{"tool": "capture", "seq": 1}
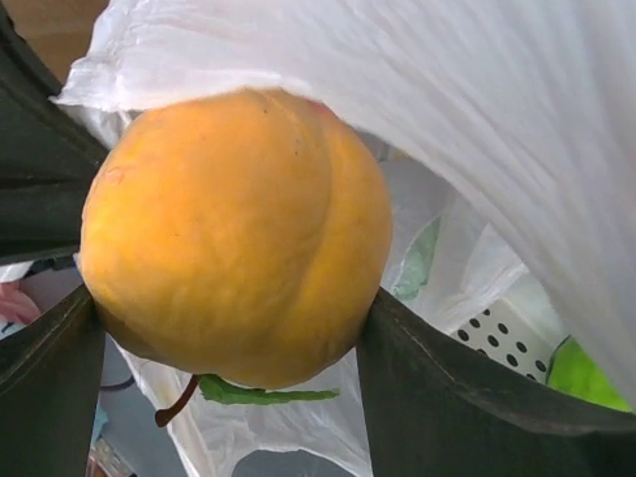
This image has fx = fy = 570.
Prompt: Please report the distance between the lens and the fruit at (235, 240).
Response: around 4.4 inches

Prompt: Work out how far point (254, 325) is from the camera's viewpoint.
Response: around 4.5 inches

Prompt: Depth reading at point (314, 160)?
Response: around 4.7 inches

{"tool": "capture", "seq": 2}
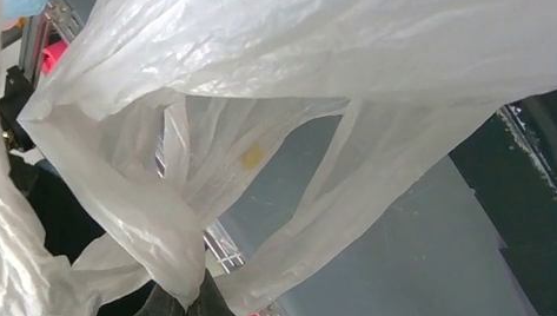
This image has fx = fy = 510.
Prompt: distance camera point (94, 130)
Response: around 4.0 inches

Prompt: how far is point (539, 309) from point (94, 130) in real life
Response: around 16.5 inches

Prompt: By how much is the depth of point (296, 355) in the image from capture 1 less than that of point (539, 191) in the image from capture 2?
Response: 9.9 inches

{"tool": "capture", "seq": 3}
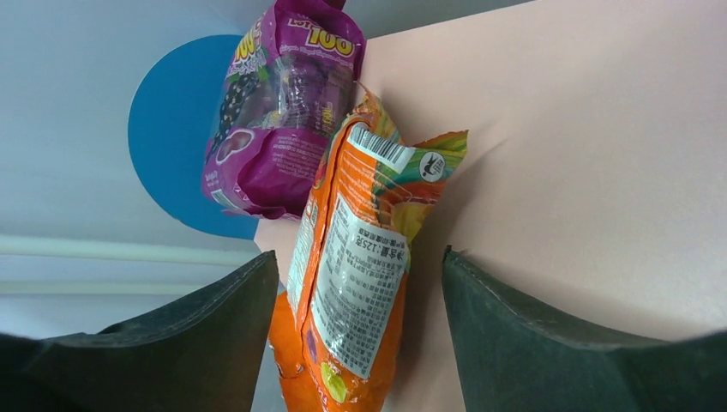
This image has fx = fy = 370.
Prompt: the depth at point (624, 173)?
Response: around 4.2 inches

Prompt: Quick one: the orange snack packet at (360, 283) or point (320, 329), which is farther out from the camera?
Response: point (320, 329)

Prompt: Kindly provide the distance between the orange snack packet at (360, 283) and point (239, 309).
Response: around 1.9 inches

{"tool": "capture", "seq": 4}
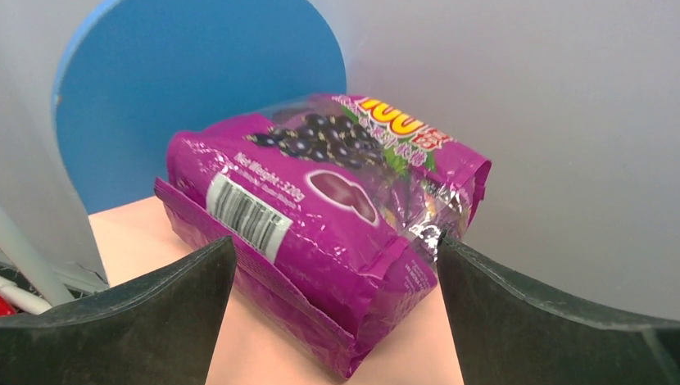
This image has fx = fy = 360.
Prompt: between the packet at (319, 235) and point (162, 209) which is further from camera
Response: point (162, 209)

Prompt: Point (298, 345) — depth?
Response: around 6.7 inches

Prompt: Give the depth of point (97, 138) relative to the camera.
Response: around 7.7 inches

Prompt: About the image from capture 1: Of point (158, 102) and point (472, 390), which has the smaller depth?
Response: point (472, 390)

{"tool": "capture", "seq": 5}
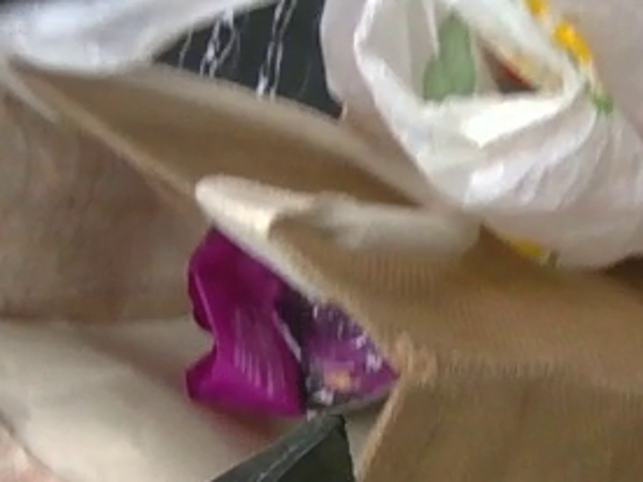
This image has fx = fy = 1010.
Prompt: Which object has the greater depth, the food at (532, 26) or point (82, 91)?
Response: point (82, 91)

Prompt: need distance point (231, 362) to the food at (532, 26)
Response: around 9.3 inches

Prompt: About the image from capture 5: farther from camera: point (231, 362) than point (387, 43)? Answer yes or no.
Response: yes

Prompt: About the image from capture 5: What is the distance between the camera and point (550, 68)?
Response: around 11.5 inches

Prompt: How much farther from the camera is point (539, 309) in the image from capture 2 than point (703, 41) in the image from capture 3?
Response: 12.8 inches

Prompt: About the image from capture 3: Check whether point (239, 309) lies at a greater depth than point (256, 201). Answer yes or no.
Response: no

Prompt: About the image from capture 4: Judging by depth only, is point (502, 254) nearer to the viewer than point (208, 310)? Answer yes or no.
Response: no

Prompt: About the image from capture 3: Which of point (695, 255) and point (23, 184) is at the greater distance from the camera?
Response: point (23, 184)

